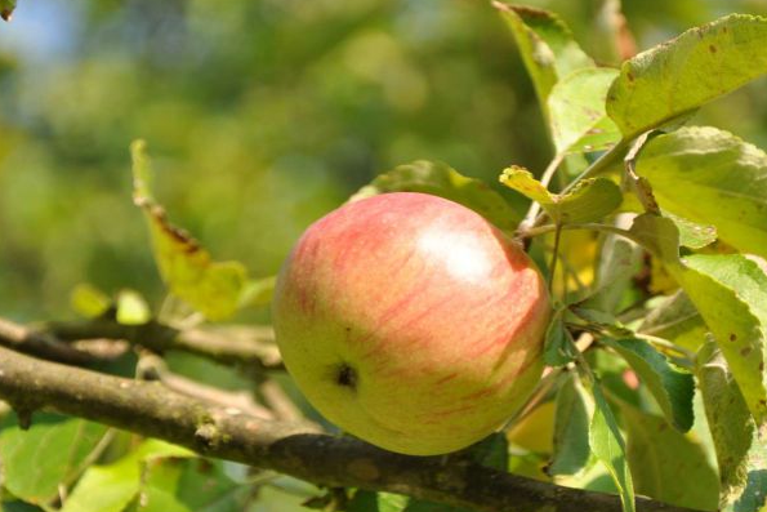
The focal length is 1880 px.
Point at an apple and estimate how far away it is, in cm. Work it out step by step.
Position in the image: (411, 321)
Endpoints: (285, 262), (538, 381)
Span in the image = √((538 - 285)² + (381 - 262)²) = 280 px
True span ≈ 7.5 cm
Depth = focal length · true span / span in the image = 1880 · 7.5 / 280 = 50.4 cm
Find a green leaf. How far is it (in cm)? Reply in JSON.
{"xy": [707, 66], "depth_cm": 48.6}
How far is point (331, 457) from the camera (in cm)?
53.0
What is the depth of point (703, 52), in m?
0.482
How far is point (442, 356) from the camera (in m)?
0.496
